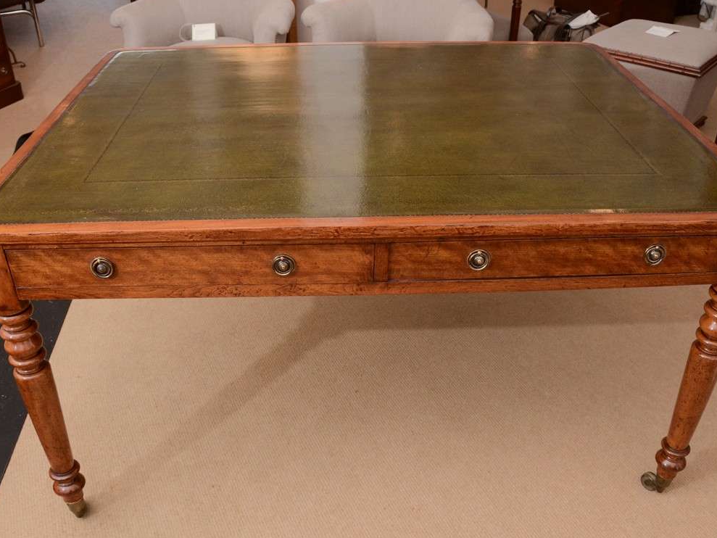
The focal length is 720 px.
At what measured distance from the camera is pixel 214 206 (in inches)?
60.3

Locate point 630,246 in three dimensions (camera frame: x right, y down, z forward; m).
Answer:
(0.58, -0.05, 1.55)

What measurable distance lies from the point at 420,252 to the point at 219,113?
0.81 m

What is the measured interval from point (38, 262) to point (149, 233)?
26 centimetres

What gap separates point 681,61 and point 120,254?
3018mm

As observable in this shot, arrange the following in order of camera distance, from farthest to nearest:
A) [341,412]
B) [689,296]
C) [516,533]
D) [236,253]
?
[689,296]
[341,412]
[516,533]
[236,253]

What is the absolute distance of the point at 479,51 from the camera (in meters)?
2.54

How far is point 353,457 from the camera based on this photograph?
2047 mm

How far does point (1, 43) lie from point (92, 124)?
2.95 meters

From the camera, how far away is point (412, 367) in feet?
7.79

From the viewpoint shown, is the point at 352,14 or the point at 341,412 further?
the point at 352,14

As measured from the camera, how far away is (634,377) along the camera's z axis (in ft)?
7.64

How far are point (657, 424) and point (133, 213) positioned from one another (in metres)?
1.61

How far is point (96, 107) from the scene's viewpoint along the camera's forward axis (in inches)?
81.2

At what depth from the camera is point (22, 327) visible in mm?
1579

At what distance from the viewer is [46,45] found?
18.5 feet

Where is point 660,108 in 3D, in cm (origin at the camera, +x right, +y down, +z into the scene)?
(85, -45, 202)

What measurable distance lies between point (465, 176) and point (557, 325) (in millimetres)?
1093

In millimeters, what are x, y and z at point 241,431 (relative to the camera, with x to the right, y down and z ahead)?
(-345, 479, 2130)

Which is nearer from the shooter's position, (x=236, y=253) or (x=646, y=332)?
(x=236, y=253)

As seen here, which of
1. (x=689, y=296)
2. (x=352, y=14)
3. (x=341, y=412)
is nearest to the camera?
(x=341, y=412)

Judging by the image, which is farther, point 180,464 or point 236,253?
point 180,464

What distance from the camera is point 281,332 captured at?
252 cm
